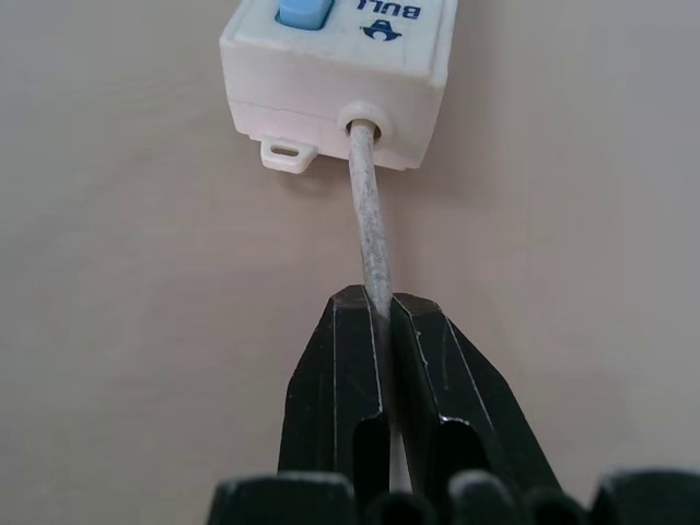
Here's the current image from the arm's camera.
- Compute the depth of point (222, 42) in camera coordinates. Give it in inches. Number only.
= 4.3
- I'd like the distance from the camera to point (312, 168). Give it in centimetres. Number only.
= 14.6
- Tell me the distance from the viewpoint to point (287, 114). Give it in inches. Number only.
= 4.7
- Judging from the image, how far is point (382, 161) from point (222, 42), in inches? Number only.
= 2.1
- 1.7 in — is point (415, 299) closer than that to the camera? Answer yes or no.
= no
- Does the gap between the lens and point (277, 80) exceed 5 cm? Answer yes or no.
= yes
